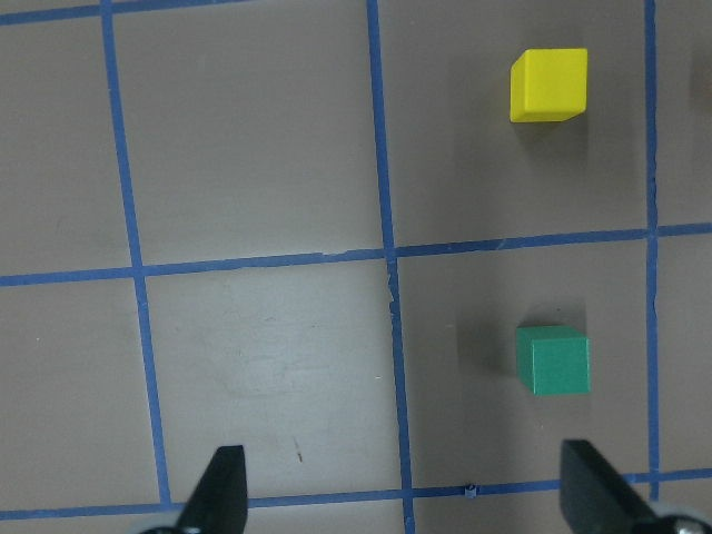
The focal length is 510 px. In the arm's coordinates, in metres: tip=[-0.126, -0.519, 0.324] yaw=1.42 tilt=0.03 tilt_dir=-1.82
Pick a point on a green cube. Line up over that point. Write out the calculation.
Green cube: at (552, 353)
Spot straight below the gripper: (381, 293)
Offset right in the image ~ 0.146 m
Offset up in the image ~ -0.047 m
Image right, in the arm's axes = (cos(yaw), sin(yaw)) = (cos(1.42), sin(1.42)) = (0.150, 0.989)
Image up, in the arm's axes = (-sin(yaw), cos(yaw)) = (-0.989, 0.150)
Move = offset right * image right + offset up * image up = 0.146 * (0.150, 0.989) + (-0.047) * (-0.989, 0.150) = (0.068, 0.137) m
Target = tip + move = (-0.126, -0.519) + (0.068, 0.137) = (-0.058, -0.382) m
Length of the move = sqrt(0.068**2 + 0.137**2) = 0.153 m
Lined up to begin with (within 0.02 m)? 0.153 >= 0.02, so no
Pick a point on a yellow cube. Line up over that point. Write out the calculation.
Yellow cube: at (550, 77)
Spot straight below the gripper: (381, 293)
Offset right in the image ~ 0.136 m
Offset up in the image ~ 0.184 m
Image right, in the arm's axes = (cos(yaw), sin(yaw)) = (cos(1.42), sin(1.42)) = (0.150, 0.989)
Image up, in the arm's axes = (-sin(yaw), cos(yaw)) = (-0.989, 0.150)
Move = offset right * image right + offset up * image up = 0.136 * (0.150, 0.989) + 0.184 * (-0.989, 0.150) = (-0.162, 0.162) m
Target = tip + move = (-0.126, -0.519) + (-0.162, 0.162) = (-0.288, -0.357) m
Length of the move = sqrt((-0.162)**2 + 0.162**2) = 0.229 m
Lined up to begin with (within 0.02 m)? 0.229 >= 0.02, so no
